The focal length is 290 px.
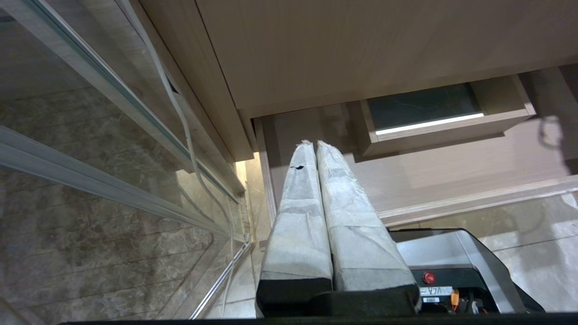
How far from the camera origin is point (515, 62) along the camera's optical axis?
1.816ft

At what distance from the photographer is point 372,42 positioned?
39.5 cm

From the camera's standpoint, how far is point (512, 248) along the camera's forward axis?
975mm

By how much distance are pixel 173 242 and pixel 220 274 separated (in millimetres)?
160

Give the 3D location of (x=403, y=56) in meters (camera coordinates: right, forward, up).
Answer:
(0.175, 0.446, 0.170)

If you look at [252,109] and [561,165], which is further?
[561,165]

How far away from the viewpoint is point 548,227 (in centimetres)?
99.6

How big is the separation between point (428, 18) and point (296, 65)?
0.179 metres

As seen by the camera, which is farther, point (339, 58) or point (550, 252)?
point (550, 252)

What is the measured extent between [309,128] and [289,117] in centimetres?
5.9

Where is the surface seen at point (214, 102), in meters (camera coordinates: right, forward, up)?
(-0.122, 0.465, 0.102)

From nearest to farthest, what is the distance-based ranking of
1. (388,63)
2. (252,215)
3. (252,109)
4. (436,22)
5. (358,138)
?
1. (436,22)
2. (388,63)
3. (252,109)
4. (358,138)
5. (252,215)

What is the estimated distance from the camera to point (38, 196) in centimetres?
82.8

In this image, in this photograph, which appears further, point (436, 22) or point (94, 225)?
point (94, 225)

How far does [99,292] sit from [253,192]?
497mm

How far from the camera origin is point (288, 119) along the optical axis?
74.6cm

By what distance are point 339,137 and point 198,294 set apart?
558 millimetres

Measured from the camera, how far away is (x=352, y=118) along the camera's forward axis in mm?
731

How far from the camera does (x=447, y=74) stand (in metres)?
0.545

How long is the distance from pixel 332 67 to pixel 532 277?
1036 mm

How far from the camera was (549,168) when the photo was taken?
0.749 meters

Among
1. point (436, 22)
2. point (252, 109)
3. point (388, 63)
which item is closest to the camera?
point (436, 22)

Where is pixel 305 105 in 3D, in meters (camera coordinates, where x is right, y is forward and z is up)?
(0.029, 0.556, 0.116)
